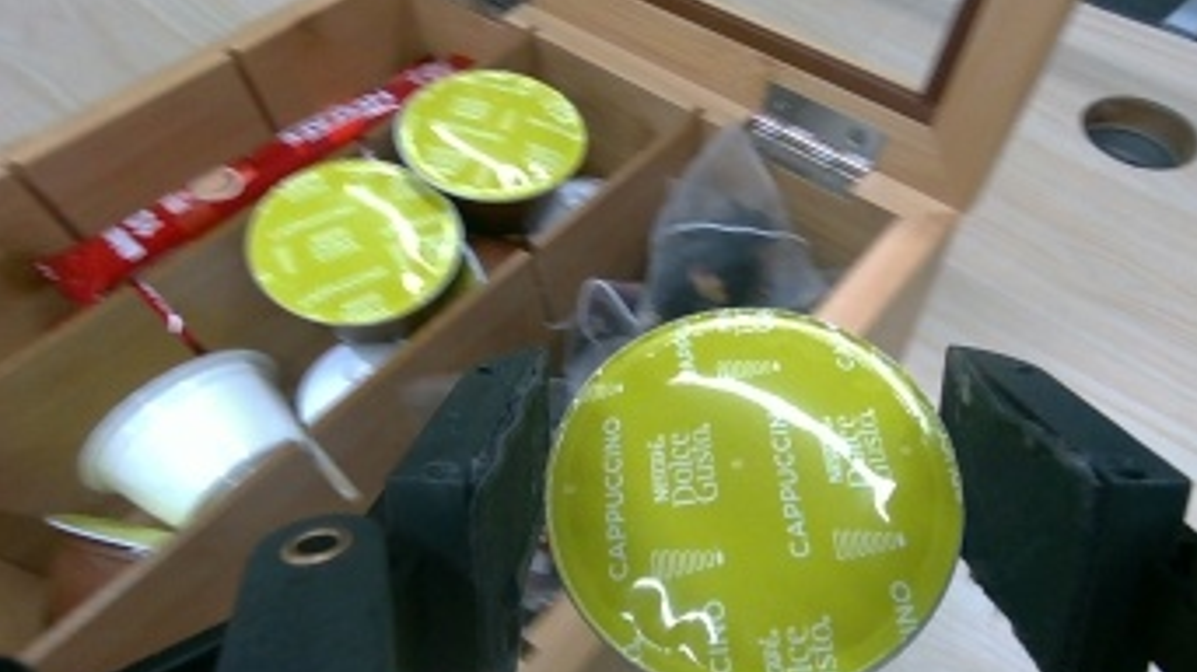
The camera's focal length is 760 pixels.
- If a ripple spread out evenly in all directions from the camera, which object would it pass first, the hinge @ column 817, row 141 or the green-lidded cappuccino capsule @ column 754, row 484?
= the green-lidded cappuccino capsule
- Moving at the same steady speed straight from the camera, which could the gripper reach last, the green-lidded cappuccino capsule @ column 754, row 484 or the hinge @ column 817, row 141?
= the hinge
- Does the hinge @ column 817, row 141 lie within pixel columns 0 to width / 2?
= no
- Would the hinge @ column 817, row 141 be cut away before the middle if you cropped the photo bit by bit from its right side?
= yes
